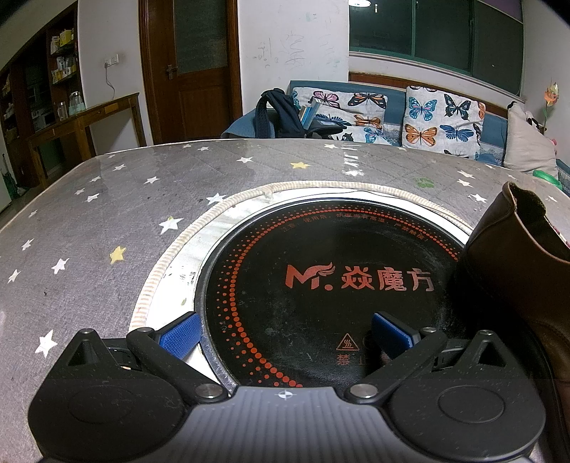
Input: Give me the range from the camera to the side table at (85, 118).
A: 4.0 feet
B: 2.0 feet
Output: A: 4.0 feet
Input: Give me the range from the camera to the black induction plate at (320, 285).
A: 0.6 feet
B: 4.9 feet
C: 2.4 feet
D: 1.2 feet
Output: A: 0.6 feet
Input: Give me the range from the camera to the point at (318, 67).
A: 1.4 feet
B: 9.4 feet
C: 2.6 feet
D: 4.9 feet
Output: D: 4.9 feet
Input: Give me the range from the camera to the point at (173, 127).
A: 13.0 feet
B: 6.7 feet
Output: B: 6.7 feet
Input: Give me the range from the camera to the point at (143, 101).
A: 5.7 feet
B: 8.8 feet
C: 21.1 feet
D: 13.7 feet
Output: A: 5.7 feet
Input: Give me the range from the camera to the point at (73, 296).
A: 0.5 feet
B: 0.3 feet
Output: A: 0.5 feet
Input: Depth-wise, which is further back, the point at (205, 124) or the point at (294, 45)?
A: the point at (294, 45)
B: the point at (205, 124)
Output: B: the point at (205, 124)
